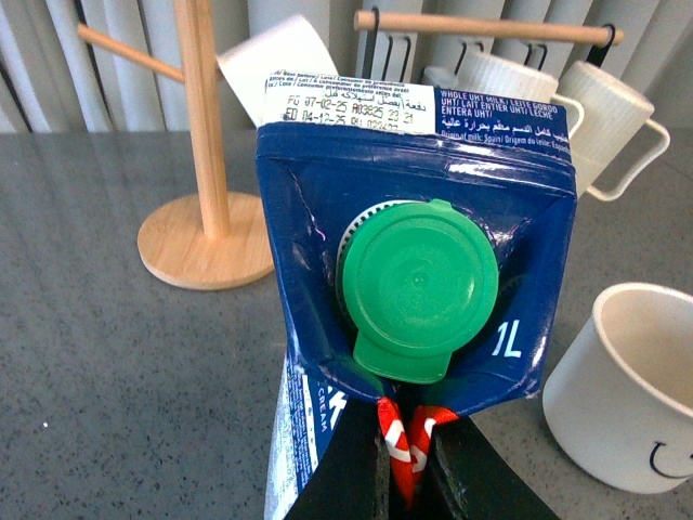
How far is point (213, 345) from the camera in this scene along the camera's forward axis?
296 millimetres

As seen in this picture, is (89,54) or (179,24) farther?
(89,54)

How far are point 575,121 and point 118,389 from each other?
1.225 feet

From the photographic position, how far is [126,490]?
22.1 centimetres

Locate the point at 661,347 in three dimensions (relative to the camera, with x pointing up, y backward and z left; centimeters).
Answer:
(-5.0, -26.4, -19.4)

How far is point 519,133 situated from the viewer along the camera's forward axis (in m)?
0.09

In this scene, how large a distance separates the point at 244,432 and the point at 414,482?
198mm

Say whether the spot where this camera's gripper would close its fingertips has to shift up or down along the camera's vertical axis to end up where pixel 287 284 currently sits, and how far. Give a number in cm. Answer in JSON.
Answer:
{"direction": "up", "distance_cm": 1.8}

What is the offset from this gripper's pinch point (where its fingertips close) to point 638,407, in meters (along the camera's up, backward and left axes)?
(-0.046, -0.101, -0.129)

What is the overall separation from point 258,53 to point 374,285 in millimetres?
252

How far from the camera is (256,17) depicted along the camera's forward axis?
18.75 inches

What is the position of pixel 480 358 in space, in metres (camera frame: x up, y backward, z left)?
(-0.017, -0.080, -0.025)

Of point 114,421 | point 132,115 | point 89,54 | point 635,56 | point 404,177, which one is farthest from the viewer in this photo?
point 635,56

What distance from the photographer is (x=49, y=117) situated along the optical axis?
48.4 cm

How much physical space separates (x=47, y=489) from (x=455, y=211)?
0.25m

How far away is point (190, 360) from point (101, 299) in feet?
0.30

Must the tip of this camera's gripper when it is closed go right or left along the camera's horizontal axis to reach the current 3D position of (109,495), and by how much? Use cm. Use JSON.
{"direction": "left", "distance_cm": 13.0}

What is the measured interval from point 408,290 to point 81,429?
0.25m

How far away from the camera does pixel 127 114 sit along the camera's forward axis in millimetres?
505

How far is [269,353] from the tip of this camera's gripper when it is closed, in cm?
20.7

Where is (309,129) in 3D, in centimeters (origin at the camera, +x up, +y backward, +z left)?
(2.8, -9.0, 0.8)

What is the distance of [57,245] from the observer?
35.4 cm

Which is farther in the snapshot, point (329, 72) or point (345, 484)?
point (329, 72)

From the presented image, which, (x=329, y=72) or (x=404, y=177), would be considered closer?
(x=404, y=177)

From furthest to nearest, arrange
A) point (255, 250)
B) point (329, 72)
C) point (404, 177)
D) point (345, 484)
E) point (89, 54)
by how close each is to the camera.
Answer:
point (89, 54) > point (255, 250) > point (329, 72) > point (404, 177) > point (345, 484)

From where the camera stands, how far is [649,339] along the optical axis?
265mm

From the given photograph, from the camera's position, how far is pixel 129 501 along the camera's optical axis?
0.711 feet
